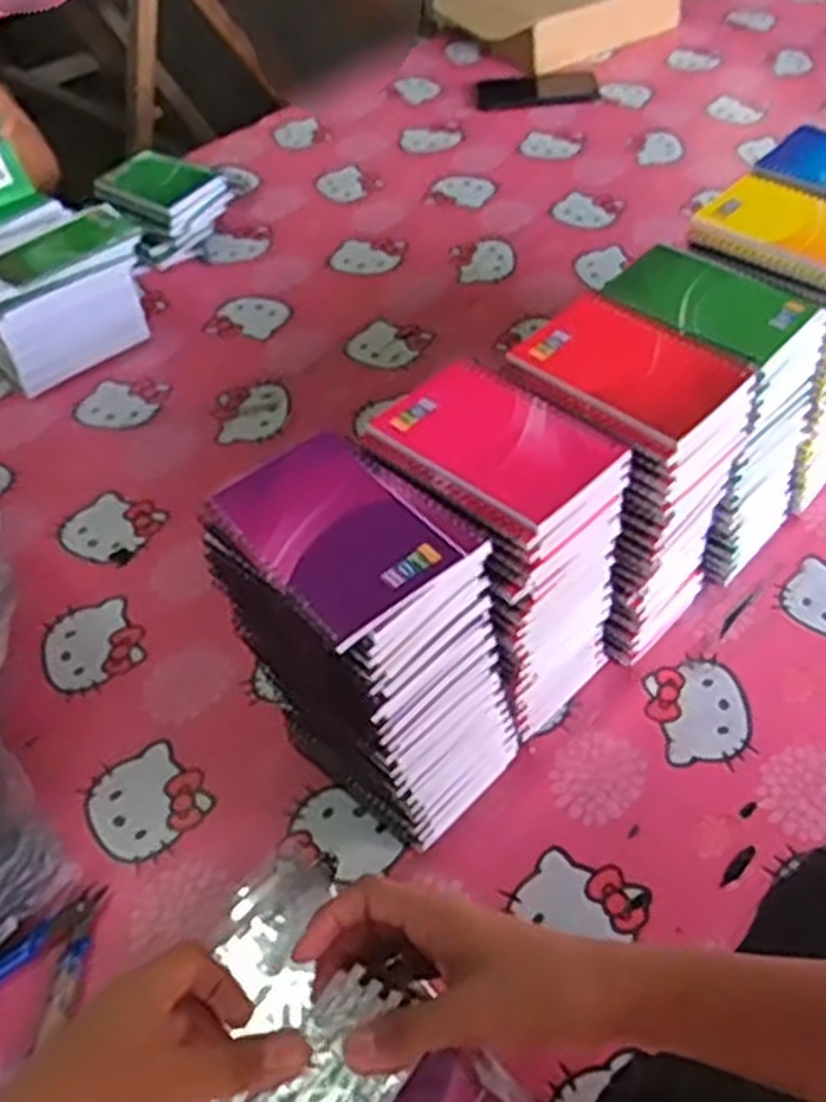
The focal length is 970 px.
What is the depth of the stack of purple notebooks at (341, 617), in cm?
58.7
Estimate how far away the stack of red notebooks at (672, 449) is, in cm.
68.0
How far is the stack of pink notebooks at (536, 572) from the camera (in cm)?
64.0
